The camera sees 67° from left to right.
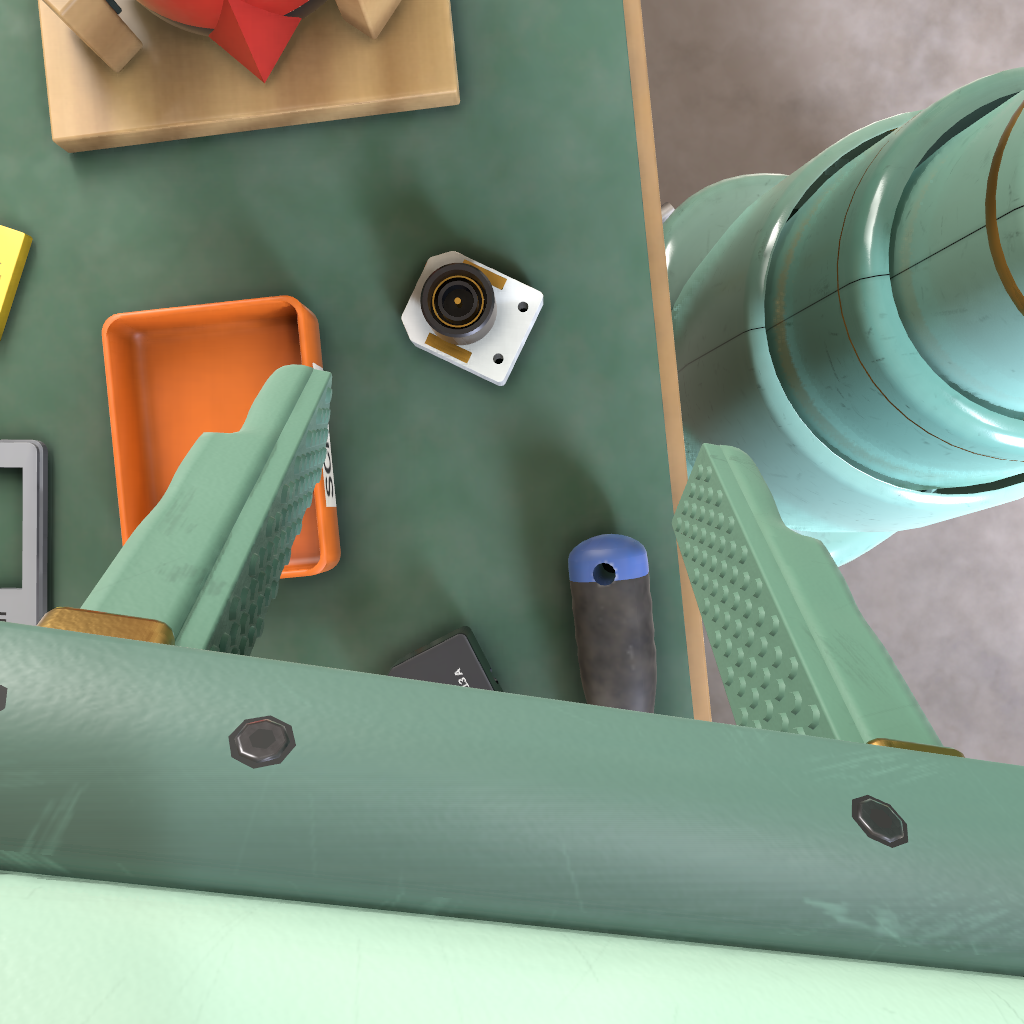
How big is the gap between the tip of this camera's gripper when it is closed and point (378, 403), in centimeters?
19.8

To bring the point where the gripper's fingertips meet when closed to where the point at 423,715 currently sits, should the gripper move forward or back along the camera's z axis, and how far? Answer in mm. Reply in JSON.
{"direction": "back", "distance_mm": 89}

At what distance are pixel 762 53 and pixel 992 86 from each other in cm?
76.8

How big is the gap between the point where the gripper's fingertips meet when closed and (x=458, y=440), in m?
0.187

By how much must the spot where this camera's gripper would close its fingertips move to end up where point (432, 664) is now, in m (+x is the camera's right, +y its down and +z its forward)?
(-0.033, 0.075, 0.166)

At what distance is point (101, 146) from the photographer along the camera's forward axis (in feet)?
1.111

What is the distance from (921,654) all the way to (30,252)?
45.71 inches

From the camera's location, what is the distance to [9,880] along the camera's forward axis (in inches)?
1.85

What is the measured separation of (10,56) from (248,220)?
0.429 ft

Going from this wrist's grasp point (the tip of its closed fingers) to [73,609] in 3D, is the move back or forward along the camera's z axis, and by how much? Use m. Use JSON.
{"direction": "back", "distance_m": 0.075}

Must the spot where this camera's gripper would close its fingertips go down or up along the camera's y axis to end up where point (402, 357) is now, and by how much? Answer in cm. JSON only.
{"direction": "up", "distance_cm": 5.6}

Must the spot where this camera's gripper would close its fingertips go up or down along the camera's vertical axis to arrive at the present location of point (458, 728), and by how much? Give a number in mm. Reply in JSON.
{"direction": "down", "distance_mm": 30}

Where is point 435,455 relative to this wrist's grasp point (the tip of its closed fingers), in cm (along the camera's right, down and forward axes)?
(-3.4, -1.3, 18.5)

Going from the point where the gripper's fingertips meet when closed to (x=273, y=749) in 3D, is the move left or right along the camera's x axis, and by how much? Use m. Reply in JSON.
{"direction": "left", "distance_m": 0.018}

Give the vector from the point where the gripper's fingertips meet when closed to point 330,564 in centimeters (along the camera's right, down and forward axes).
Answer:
(-7.6, 3.4, 17.1)

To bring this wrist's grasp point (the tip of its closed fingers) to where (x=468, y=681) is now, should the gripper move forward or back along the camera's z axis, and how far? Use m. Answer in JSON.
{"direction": "forward", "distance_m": 0.165}

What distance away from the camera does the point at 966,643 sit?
43.77 inches

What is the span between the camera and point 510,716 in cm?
6.5

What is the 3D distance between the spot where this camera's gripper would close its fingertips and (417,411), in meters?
0.192

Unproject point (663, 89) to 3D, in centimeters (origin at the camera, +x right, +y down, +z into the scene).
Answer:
(22.0, -61.5, 112.2)
